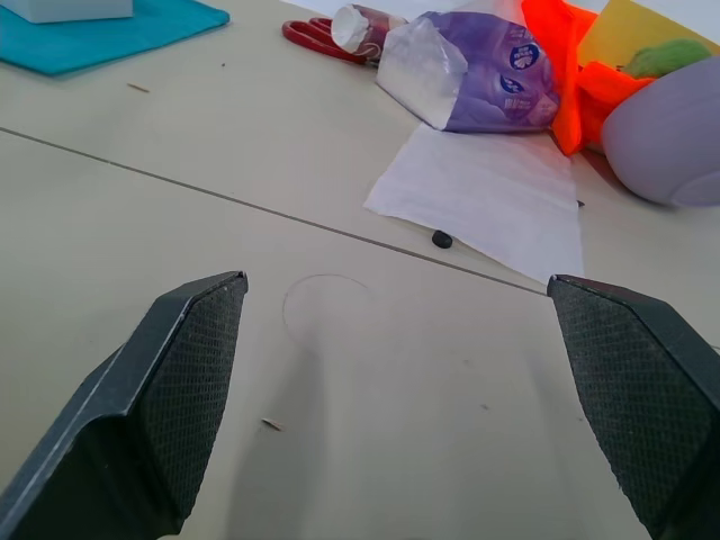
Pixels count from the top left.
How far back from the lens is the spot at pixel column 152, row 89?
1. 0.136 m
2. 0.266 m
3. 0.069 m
2
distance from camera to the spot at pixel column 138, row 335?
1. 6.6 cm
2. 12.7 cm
1
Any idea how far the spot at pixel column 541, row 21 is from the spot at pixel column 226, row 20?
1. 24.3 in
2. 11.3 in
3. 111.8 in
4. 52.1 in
2
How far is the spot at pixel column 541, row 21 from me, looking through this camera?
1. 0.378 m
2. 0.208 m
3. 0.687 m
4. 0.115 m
1
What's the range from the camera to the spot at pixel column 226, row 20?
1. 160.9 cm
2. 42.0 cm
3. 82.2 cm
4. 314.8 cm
2
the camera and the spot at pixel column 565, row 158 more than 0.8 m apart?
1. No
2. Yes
1
